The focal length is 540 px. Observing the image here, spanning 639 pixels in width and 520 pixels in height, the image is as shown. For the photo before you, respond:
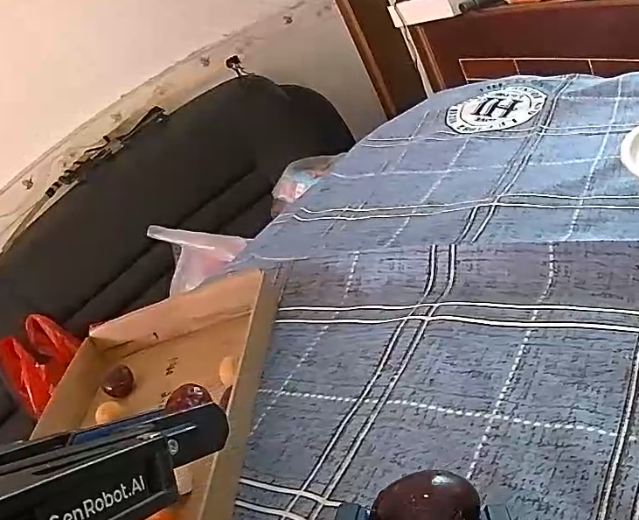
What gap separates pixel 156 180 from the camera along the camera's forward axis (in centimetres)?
127.0

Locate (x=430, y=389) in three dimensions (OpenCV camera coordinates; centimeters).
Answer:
(6.2, 7.2, 29.3)

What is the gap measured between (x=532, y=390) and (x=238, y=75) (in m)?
1.324

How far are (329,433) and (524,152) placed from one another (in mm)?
351

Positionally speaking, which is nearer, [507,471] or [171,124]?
[507,471]

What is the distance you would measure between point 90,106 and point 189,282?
26.19 inches

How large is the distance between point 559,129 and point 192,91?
1198 millimetres

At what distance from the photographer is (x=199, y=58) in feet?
4.871

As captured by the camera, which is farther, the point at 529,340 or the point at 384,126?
the point at 384,126

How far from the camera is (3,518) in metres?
0.081

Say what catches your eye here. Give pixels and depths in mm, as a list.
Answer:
- tray (247, 358): 358 mm

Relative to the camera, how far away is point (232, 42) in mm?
1521

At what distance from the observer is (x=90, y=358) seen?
0.485m

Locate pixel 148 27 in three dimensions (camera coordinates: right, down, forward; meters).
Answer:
(-0.509, -0.686, 1.408)

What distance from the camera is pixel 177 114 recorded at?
4.466 ft

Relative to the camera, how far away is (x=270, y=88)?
137.0 centimetres

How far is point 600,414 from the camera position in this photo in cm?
22.4

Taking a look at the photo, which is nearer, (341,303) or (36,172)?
(341,303)
